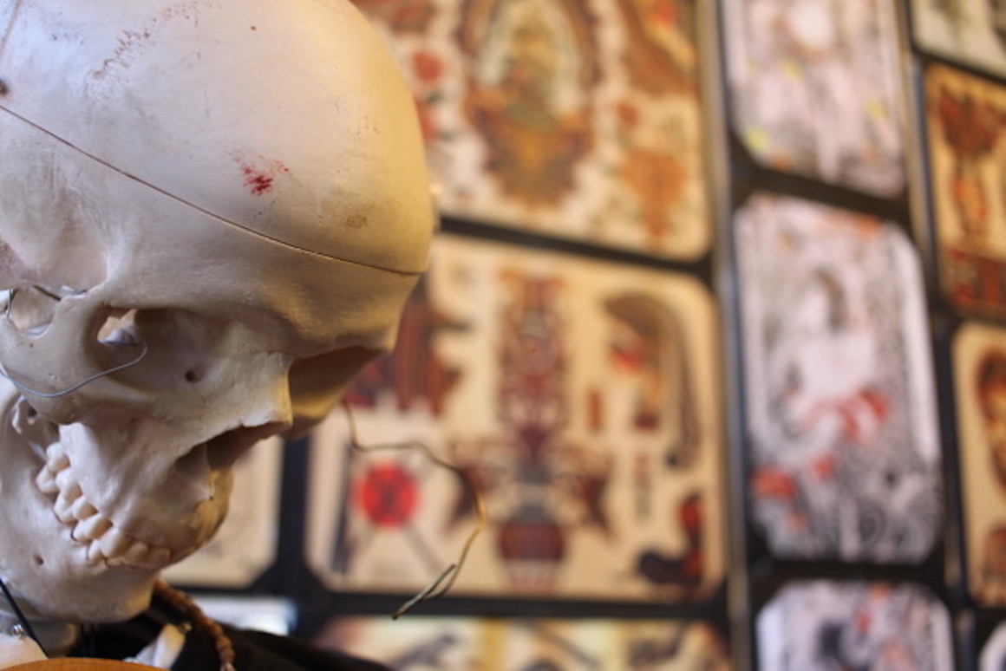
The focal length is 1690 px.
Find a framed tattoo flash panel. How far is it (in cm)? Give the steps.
Location: (534, 436)
Opposite edges: (311, 499), (715, 384)
Span in the image = sqrt((715 - 311)^2 + (499 - 384)^2) = 420 px
Real span: about 38.0 cm
Depth = focal length * real span / span in the image = 1690 * 38.0 / 420 = 152.9 cm
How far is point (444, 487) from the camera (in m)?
1.447
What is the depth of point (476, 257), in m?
1.520
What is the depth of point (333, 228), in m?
0.689
